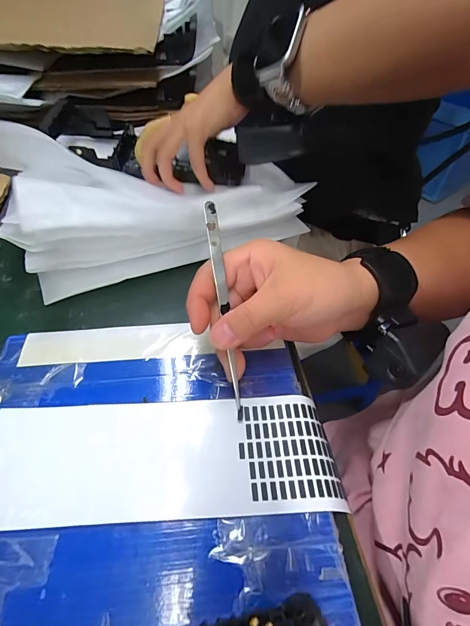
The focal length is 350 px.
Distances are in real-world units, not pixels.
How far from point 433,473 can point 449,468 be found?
12 millimetres

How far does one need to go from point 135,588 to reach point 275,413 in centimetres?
11.3

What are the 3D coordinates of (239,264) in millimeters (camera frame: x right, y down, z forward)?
(3, -32, 226)

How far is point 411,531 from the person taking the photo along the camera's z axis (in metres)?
0.186

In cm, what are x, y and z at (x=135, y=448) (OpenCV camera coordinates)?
(-6.0, 8.0, 20.9)

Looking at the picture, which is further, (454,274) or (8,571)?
(454,274)

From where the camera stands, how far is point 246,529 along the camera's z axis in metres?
0.186

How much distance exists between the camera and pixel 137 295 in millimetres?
303

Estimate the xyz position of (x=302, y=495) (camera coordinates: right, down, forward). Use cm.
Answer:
(3.6, 9.9, 19.6)

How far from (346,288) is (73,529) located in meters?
0.201

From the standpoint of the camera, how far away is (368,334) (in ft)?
0.845

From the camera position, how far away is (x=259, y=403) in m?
0.228

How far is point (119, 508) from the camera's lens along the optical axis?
0.187m

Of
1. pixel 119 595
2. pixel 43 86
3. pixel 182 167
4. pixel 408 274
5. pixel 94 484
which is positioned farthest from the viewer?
pixel 43 86

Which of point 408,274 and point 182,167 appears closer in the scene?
point 408,274

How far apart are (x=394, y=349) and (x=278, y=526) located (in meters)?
0.124

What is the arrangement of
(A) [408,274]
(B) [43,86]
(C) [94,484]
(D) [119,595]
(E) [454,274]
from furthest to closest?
(B) [43,86], (E) [454,274], (A) [408,274], (C) [94,484], (D) [119,595]

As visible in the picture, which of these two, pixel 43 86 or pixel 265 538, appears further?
pixel 43 86

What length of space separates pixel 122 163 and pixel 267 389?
0.976 ft

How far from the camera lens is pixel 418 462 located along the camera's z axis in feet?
0.626

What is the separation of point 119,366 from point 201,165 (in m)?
0.217

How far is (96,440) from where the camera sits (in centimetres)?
21.0

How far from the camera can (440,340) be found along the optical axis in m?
0.246
